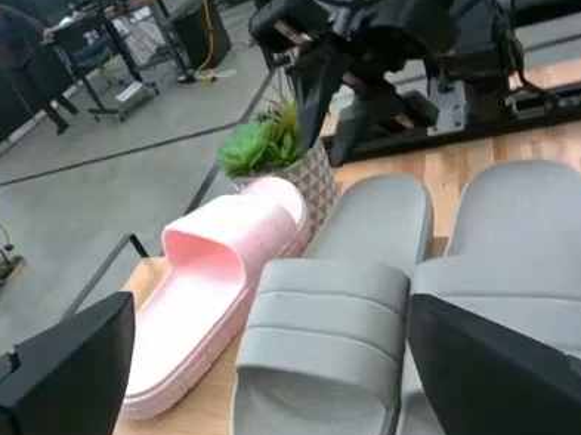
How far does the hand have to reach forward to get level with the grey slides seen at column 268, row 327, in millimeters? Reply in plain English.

About 156 millimeters along the axis.

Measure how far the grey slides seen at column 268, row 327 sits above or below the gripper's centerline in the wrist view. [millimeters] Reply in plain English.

Go 99 millimeters down.

